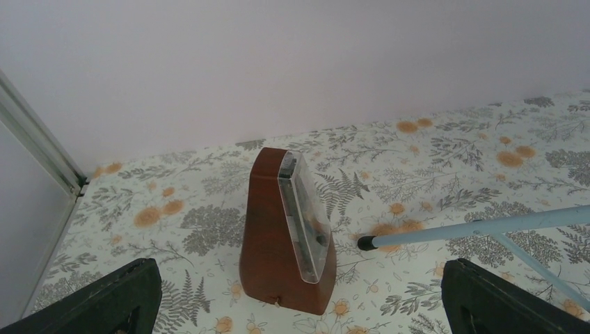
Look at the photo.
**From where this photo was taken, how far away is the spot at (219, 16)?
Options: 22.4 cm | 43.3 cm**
43.3 cm

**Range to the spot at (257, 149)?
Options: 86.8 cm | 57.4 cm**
57.4 cm

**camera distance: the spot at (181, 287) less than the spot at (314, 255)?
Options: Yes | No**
No

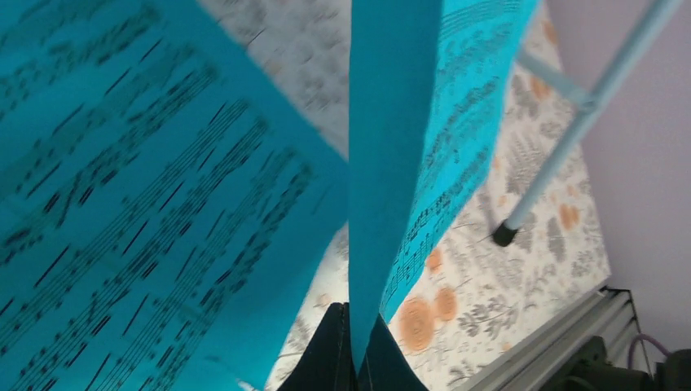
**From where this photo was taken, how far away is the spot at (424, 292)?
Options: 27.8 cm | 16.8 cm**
27.8 cm

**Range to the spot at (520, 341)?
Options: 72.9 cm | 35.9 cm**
35.9 cm

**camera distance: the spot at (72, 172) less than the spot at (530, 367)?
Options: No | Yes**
Yes

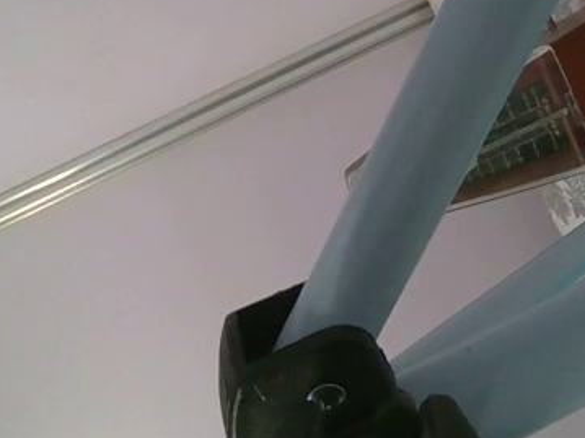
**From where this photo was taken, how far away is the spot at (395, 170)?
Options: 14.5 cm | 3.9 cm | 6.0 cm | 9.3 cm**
9.3 cm

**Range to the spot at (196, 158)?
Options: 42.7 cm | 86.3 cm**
86.3 cm

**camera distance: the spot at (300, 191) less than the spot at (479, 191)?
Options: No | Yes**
No

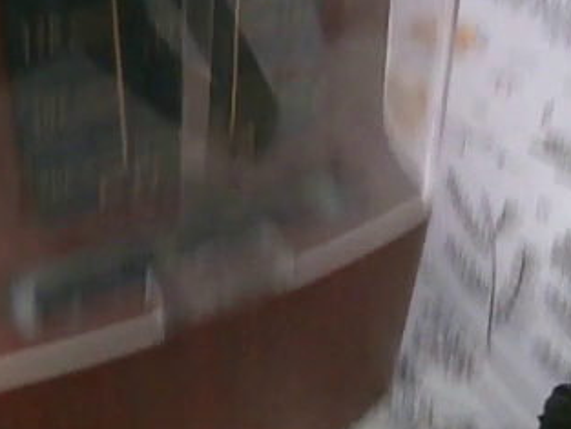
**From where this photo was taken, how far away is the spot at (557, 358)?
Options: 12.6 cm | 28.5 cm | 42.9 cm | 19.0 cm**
19.0 cm

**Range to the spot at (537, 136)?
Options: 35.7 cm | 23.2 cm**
23.2 cm

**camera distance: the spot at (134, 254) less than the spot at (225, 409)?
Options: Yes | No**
Yes

